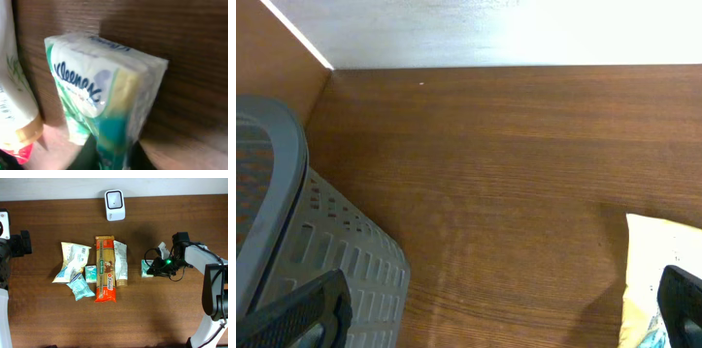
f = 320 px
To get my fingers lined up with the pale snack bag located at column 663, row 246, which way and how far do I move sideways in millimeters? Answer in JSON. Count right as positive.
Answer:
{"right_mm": 177}
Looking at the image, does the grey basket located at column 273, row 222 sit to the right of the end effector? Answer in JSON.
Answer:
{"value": false}
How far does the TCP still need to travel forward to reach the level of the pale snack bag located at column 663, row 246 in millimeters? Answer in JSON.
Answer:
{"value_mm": 210}
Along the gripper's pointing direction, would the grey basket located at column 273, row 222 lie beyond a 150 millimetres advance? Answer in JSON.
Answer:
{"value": false}
